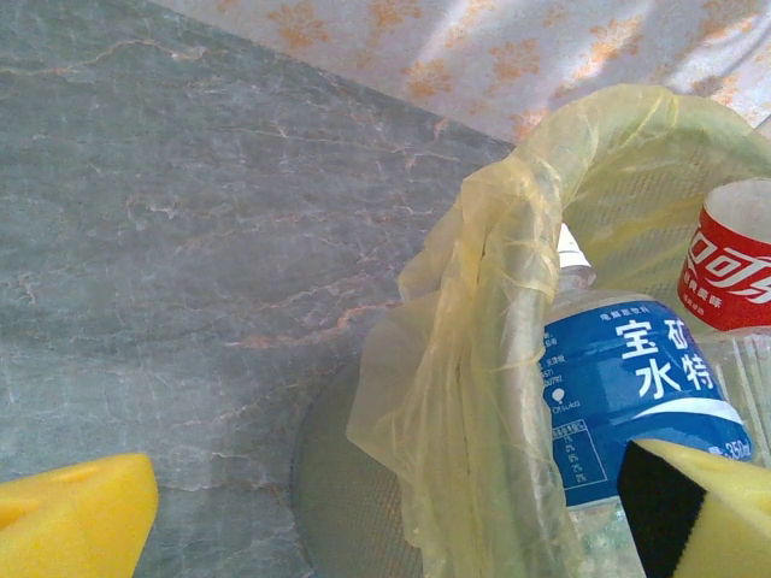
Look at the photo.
fingertips to the translucent yellow bag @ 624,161 under 30 cm?
=> Yes.
how far ahead of the gripper tips is the blue label @ 628,376 along its axis
=> 3.3 cm.
The distance from the gripper fingertips to the red label @ 724,285 is what?
=> 17.3 cm.
Check: the blue label @ 628,376 lies to the left of the end effector?
=> No.
